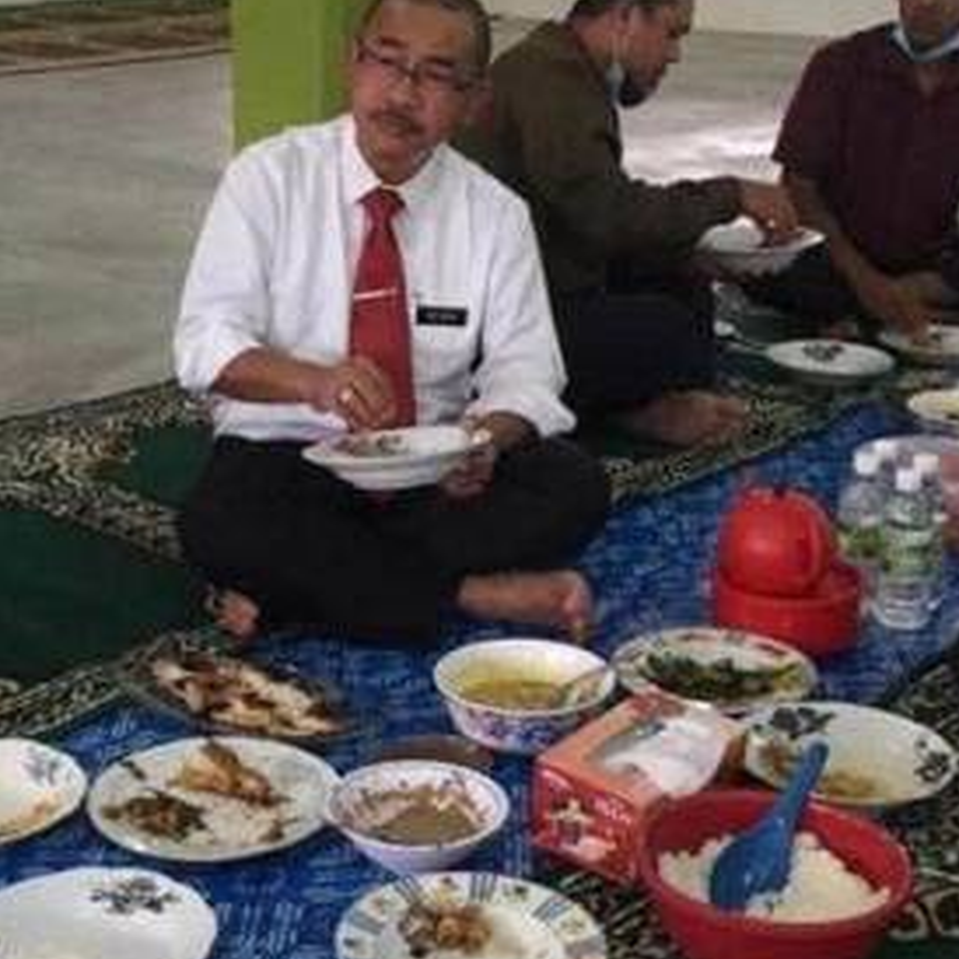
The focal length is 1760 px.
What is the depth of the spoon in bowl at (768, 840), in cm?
159.8
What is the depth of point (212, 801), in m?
1.837
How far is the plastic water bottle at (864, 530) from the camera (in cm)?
247.1
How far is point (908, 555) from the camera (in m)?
2.344
